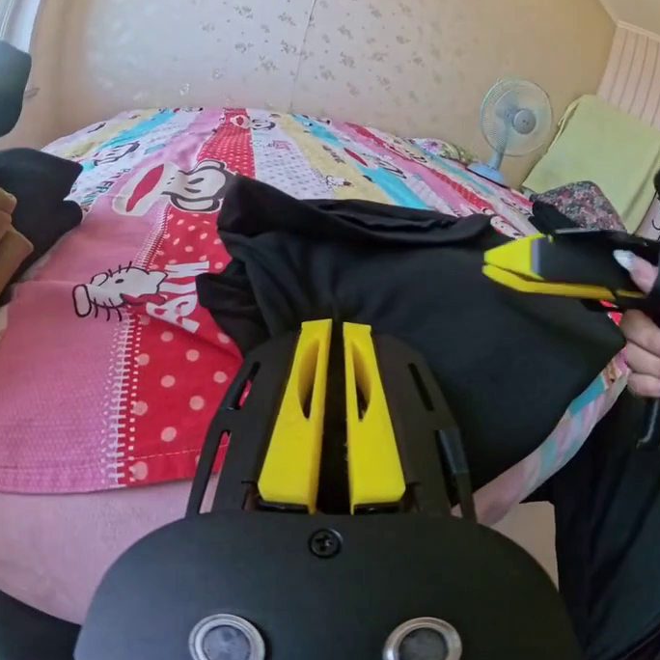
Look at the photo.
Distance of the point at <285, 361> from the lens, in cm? Around 10.1 centimetres.
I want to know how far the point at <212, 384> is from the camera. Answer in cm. Around 12.6 centimetres.
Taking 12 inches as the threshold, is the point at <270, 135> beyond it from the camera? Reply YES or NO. YES.
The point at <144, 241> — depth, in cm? Around 21.2 centimetres.
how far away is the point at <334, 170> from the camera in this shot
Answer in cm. Around 47.6 centimetres.
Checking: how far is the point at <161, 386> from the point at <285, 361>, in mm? Around 70 millimetres.
